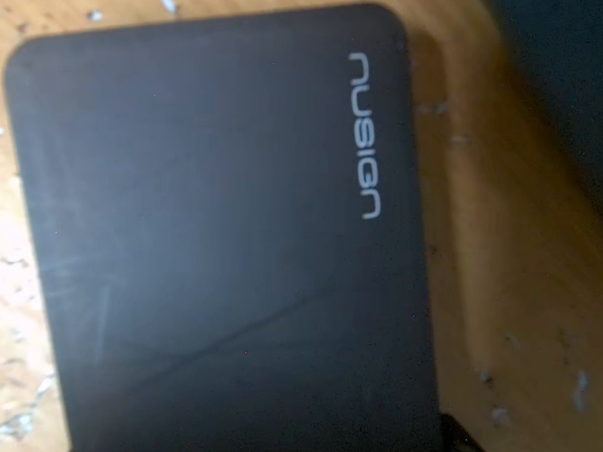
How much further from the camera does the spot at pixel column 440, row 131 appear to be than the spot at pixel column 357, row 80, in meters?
0.032 meters
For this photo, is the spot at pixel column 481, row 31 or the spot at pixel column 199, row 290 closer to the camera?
the spot at pixel column 199, row 290
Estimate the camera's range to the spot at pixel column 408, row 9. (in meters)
0.097 meters
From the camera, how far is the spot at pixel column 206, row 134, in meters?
0.068 meters
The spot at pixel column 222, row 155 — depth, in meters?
0.068 meters
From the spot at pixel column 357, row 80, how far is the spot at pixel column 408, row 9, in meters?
0.039 meters
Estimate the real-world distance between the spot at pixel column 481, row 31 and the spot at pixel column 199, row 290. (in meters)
0.086 meters
